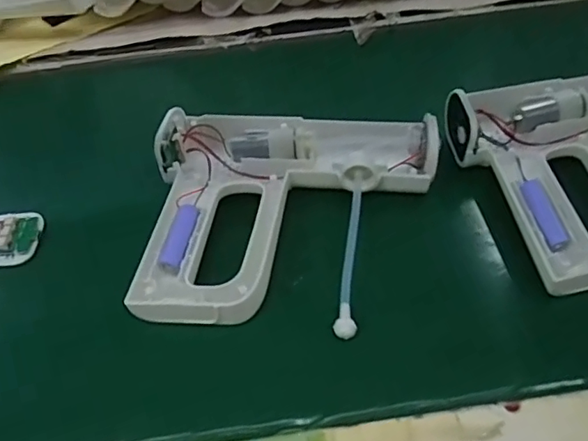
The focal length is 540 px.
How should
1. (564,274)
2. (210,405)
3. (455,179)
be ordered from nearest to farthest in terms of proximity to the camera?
1. (564,274)
2. (455,179)
3. (210,405)

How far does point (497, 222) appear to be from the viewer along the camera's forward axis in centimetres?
45.4

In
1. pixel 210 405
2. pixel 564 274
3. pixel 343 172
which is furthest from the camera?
pixel 210 405

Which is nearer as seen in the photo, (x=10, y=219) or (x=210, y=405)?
(x=10, y=219)

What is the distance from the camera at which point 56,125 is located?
2.054 feet

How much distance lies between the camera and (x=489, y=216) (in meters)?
0.456

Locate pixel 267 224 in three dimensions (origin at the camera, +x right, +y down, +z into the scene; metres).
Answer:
(-0.018, 0.003, 0.379)

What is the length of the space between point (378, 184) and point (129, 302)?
0.647 ft

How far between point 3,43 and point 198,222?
381 mm

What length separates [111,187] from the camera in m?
0.651

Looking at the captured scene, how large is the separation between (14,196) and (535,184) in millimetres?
561

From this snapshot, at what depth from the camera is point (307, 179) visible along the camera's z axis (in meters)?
0.416

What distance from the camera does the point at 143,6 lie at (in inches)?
24.54

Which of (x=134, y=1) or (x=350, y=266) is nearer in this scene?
(x=350, y=266)

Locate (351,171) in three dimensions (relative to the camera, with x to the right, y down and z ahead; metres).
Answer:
(0.043, -0.037, 0.407)

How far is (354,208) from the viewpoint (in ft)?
1.283

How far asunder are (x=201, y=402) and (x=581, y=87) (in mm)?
486

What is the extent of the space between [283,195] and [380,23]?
10.49 inches

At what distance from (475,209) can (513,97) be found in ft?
0.327

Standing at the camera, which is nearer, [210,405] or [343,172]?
[343,172]

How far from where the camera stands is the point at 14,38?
60.5 cm

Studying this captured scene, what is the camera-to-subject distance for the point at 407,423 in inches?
11.81

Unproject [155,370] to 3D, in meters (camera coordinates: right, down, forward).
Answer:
(-0.167, 0.180, 0.649)
